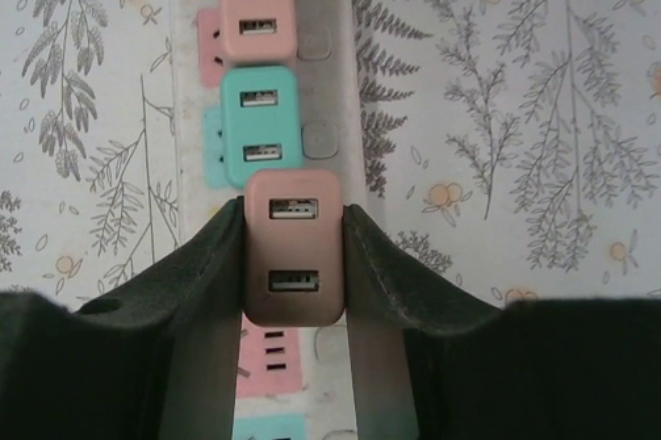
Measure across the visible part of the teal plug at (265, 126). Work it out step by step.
Actual size ~ 2.5 cm
Edges: (223, 129), (300, 124)
Apparent size = sqrt((300 - 223)**2 + (129 - 124)**2) = 77 px
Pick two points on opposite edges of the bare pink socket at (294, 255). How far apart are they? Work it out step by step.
Actual size ~ 3.9 cm
Edges: (294, 170), (294, 326)
Apparent size = 326 - 170 = 156 px
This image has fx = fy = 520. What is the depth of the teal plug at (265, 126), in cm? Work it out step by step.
Distance from the camera = focal length * actual size / apparent size = 520 * 2.5 / 77 = 16.9 cm
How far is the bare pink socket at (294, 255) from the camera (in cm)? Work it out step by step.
Distance from the camera = focal length * actual size / apparent size = 520 * 3.9 / 156 = 13.0 cm
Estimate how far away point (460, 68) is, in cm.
25.5
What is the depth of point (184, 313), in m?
0.071
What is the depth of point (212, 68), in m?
0.215
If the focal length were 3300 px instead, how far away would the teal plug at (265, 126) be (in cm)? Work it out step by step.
Distance from the camera = focal length * actual size / apparent size = 3300 * 2.5 / 77 = 107.1 cm
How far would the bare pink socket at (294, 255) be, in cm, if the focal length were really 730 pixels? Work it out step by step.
Distance from the camera = focal length * actual size / apparent size = 730 * 3.9 / 156 = 18.2 cm
